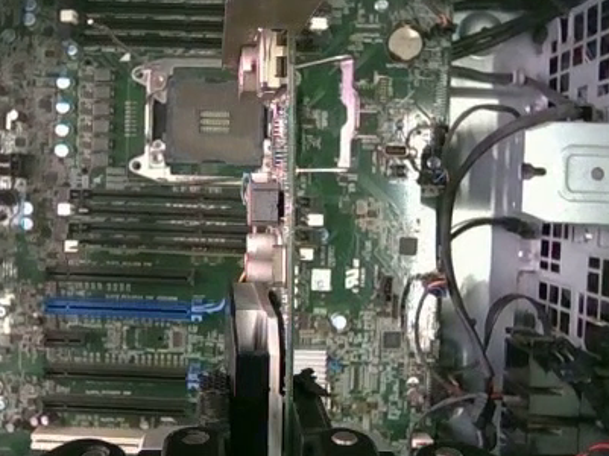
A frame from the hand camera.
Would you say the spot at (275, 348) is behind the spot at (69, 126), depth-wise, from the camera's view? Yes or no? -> no
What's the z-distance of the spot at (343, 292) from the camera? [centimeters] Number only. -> 37.7
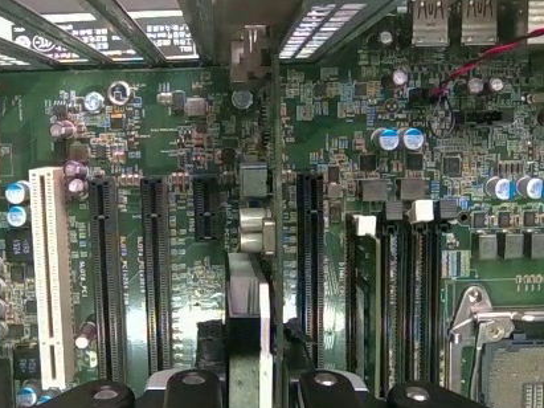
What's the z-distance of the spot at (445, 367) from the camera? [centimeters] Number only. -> 22.5
